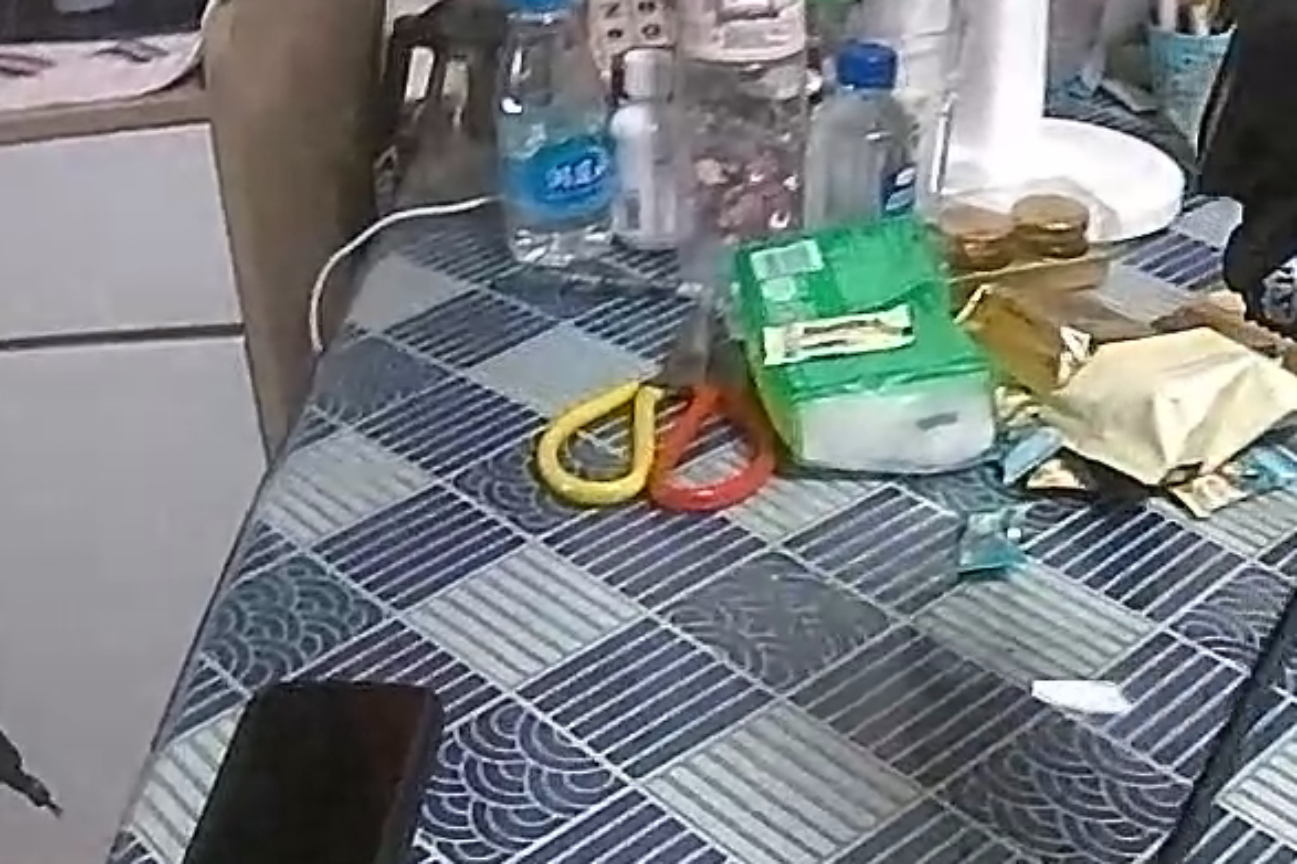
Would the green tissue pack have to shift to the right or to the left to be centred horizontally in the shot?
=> left
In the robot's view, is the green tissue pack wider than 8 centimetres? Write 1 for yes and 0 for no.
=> 1
